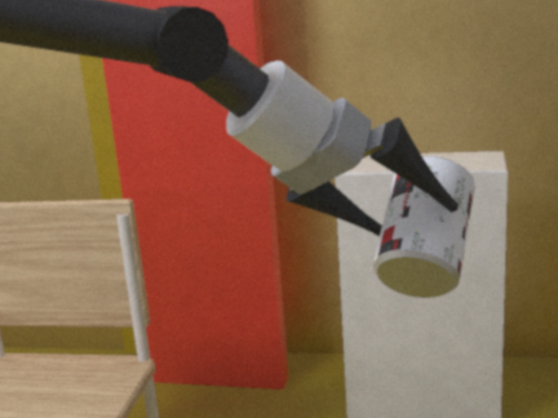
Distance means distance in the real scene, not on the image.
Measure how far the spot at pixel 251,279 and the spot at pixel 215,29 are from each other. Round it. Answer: 1.9 m
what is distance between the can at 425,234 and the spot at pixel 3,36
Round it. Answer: 0.4 m
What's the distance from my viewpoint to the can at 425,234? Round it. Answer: 0.7 m
